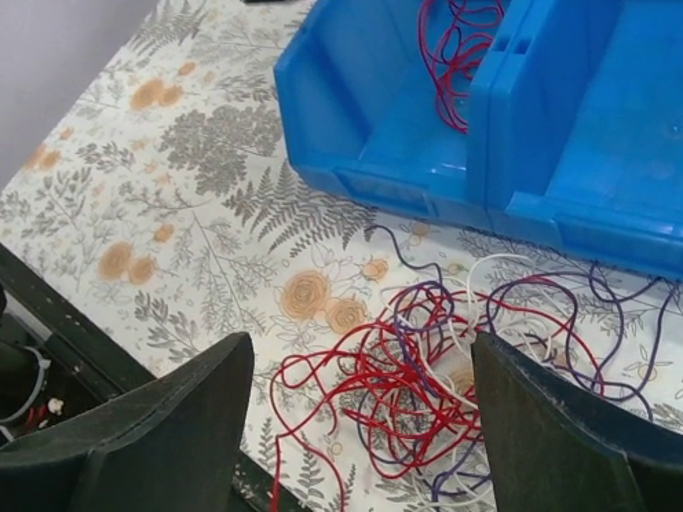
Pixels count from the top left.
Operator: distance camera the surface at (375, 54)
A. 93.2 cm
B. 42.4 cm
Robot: B
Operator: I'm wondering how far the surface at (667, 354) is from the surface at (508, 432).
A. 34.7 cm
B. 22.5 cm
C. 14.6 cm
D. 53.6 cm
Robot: B
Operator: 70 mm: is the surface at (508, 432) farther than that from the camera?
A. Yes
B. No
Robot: A
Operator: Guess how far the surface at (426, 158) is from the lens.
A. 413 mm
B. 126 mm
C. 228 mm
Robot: A
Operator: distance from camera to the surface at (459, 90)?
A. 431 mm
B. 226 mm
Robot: A
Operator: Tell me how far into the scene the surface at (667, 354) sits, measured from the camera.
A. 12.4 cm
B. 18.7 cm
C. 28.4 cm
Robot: C
